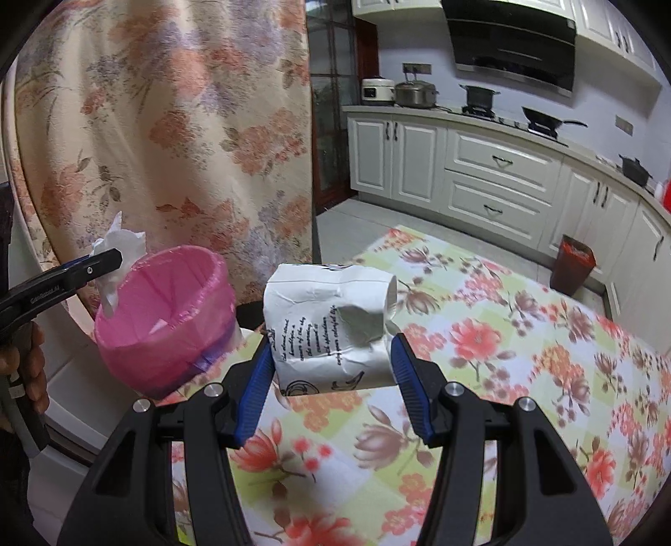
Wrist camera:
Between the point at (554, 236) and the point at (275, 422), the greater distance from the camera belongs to the point at (554, 236).
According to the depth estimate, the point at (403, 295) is 0.379 meters from the camera.
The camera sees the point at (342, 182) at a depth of 2.167 meters.
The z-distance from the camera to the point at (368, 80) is 1.482 meters.
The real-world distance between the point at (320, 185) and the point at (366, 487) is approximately 2.072 meters.
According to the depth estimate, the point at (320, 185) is 2.024 meters from the camera.
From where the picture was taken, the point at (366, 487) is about 0.183 meters away.
